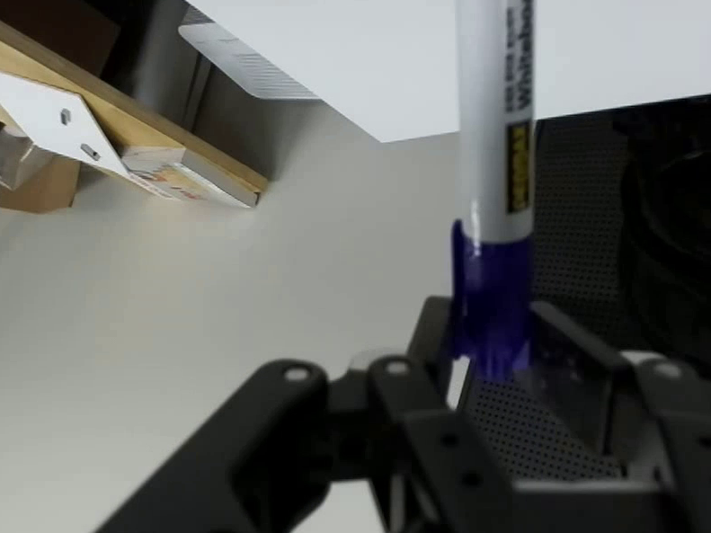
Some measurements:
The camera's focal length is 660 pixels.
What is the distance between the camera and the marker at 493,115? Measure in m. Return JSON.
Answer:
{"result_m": 0.13}
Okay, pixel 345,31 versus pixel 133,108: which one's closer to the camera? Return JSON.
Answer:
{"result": "pixel 345,31"}
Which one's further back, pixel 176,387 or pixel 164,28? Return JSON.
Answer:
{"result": "pixel 164,28"}
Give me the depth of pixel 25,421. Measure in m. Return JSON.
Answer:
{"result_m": 1.77}
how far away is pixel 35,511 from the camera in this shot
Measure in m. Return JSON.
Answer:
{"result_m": 1.58}
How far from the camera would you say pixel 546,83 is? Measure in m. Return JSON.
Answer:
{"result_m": 0.58}
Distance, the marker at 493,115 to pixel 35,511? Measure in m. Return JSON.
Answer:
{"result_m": 1.75}
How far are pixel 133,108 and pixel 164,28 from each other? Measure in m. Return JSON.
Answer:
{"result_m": 0.79}
